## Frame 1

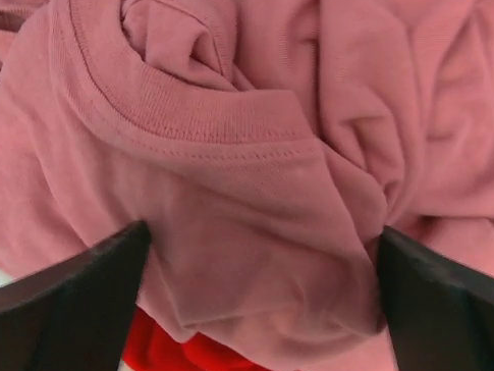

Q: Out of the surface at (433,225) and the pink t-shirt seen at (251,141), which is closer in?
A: Closer: the pink t-shirt seen at (251,141)
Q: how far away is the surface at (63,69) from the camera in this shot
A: Depth: 130 millimeters.
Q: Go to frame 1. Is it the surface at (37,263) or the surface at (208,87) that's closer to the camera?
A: Closer: the surface at (208,87)
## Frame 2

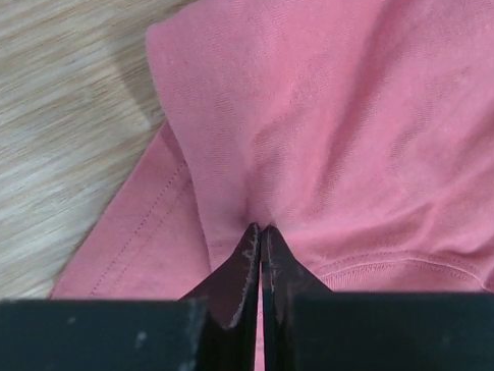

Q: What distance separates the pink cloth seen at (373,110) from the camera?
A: About 142 millimeters.
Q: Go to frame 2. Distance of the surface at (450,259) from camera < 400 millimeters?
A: Yes
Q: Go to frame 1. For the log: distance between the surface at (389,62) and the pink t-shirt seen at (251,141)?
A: It's about 56 millimeters.
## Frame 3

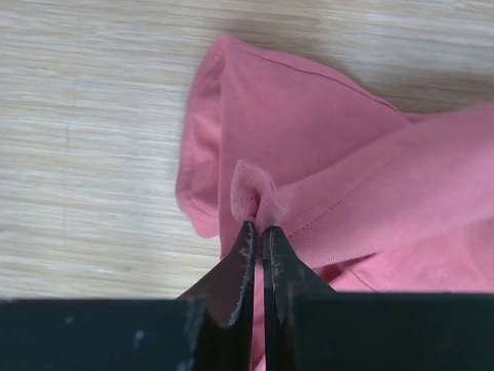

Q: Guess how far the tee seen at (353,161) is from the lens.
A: Its depth is about 223 millimeters.
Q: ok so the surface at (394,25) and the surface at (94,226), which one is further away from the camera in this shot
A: The surface at (94,226) is further.
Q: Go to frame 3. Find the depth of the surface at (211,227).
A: 267 millimeters or so.
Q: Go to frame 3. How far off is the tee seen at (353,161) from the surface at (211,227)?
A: About 103 millimeters.
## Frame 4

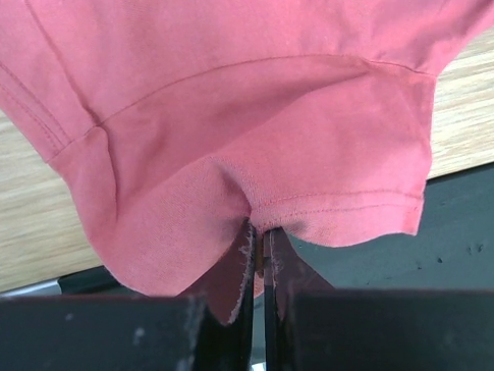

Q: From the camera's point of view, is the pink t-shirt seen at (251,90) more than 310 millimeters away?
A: No
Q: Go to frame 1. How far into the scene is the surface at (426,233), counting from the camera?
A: About 159 millimeters from the camera.
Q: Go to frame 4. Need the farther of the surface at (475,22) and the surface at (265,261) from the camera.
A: It would be the surface at (475,22).
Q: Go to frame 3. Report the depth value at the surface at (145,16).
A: It's roughly 243 millimeters from the lens.
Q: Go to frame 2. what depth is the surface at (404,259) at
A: 178 millimeters or so.
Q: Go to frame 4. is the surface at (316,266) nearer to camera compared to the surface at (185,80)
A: No
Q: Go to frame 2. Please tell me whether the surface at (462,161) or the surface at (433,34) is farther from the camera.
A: The more distant is the surface at (462,161).
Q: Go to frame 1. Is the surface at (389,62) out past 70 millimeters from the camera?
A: Yes
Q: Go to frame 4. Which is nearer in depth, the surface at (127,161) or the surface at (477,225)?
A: That would be the surface at (127,161).
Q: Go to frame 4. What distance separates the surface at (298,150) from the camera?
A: It's 183 millimeters away.
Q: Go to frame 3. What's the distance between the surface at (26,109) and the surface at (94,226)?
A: Just about 94 millimeters.
